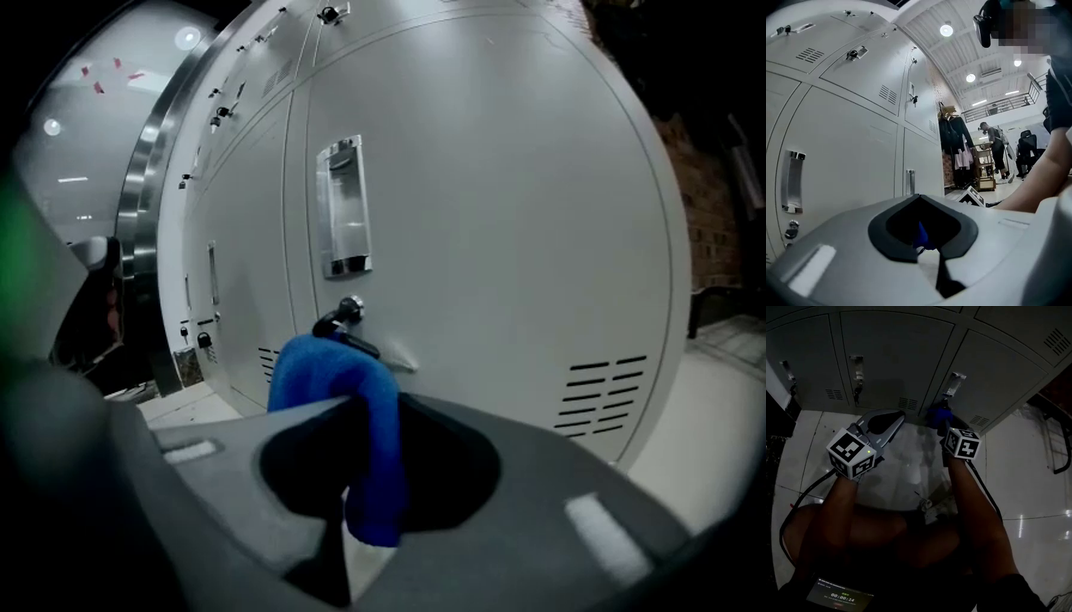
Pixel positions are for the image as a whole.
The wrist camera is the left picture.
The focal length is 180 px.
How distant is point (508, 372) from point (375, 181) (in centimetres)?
14.9

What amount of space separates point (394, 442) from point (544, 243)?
0.14 m

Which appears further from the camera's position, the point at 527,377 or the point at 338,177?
the point at 338,177

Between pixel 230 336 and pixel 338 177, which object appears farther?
pixel 230 336

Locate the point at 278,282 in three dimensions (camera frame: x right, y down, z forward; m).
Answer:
(-0.104, -0.022, 0.162)

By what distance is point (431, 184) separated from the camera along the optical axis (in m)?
0.10

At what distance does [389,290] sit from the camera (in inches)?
4.55

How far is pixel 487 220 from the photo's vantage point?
8.6cm

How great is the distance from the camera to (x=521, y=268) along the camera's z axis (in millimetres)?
83

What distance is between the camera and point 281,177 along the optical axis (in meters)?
0.14

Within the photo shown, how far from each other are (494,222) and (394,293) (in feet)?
0.24

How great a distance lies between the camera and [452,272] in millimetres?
98

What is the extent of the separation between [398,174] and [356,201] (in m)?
0.03

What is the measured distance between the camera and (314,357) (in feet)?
0.34

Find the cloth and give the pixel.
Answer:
(381, 413)

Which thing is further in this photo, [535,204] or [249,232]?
[249,232]

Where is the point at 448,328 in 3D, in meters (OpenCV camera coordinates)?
(0.039, 0.014, 0.104)

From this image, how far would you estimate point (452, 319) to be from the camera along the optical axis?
0.10 m
